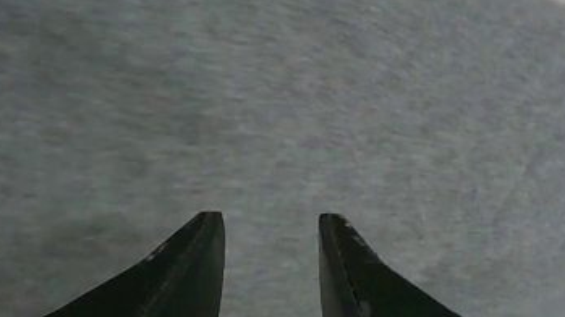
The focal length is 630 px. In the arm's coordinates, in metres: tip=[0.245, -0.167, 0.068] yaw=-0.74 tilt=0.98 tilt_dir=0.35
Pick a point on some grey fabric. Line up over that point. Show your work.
Grey fabric: pixel (67, 36)
Where the gripper would land: (168, 204)
Error right in the picture ~ -0.030 m
Error up in the picture ~ 0.050 m
Picture right, in the arm's axes = (cos(yaw), sin(yaw)) = (cos(-0.74), sin(-0.74)) = (0.738, -0.674)
Picture up, in the arm's axes = (-sin(yaw), cos(yaw)) = (0.674, 0.738)
Move = error right * picture right + error up * picture up = -0.030 * (0.738, -0.674) + 0.050 * (0.674, 0.738) = (0.012, 0.057) m
Goal = tip + move = (0.245, -0.167) + (0.012, 0.057) = (0.257, -0.110) m
Distance to move = sqrt(0.012**2 + 0.057**2) = 0.058 m
Lined up before the move (within 0.02 m)? 0.058 >= 0.02, so no
